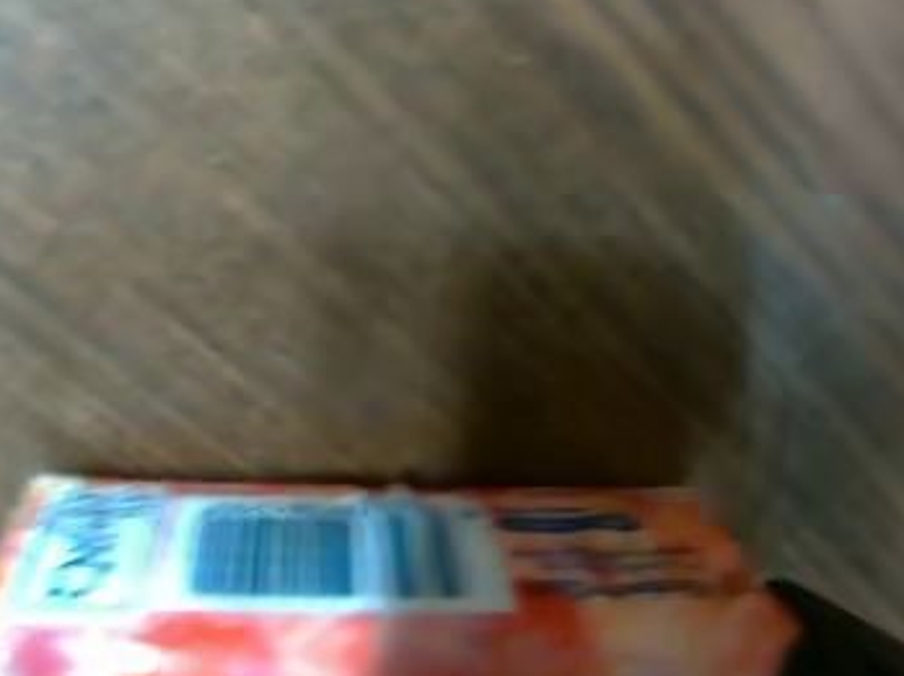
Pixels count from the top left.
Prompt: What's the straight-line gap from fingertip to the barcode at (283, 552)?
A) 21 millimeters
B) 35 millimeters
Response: A)

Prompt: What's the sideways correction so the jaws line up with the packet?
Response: left 6 millimeters

